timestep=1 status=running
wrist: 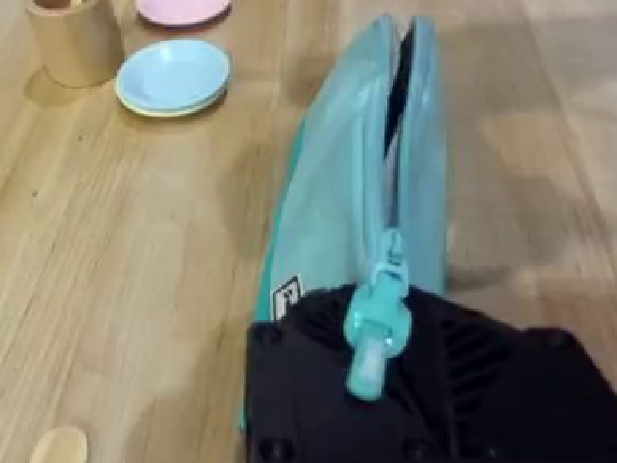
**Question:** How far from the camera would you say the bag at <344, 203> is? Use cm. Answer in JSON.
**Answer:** {"estimate_cm": 20.1}

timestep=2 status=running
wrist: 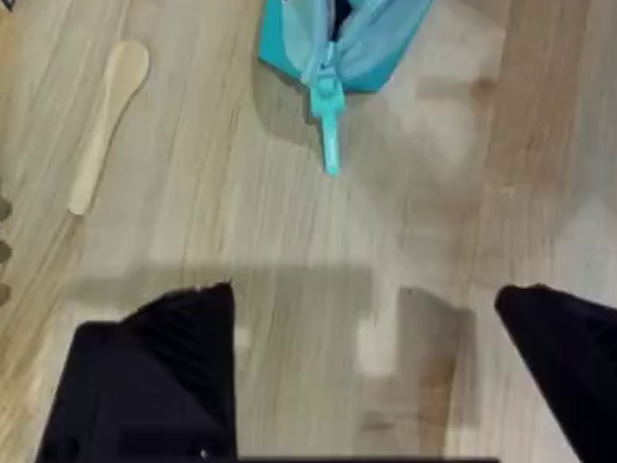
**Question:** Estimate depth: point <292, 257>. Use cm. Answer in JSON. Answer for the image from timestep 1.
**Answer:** {"estimate_cm": 21.4}

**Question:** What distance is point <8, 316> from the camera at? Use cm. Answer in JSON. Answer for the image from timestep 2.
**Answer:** {"estimate_cm": 31.8}

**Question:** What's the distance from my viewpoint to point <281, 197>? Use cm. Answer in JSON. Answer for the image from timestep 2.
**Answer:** {"estimate_cm": 34.1}

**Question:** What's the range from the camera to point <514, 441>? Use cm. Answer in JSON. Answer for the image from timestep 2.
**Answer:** {"estimate_cm": 32.8}

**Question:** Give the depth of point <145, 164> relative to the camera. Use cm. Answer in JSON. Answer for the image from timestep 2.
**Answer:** {"estimate_cm": 33.8}

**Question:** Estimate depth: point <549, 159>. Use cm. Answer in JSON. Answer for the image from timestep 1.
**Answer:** {"estimate_cm": 36.9}

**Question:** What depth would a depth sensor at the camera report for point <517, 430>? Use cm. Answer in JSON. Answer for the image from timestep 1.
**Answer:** {"estimate_cm": 13.6}

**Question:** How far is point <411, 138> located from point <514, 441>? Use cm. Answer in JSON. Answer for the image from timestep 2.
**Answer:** {"estimate_cm": 17.9}

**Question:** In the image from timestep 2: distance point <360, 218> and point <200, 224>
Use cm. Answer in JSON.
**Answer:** {"estimate_cm": 9.4}

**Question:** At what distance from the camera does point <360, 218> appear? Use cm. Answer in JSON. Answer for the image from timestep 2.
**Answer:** {"estimate_cm": 34.3}

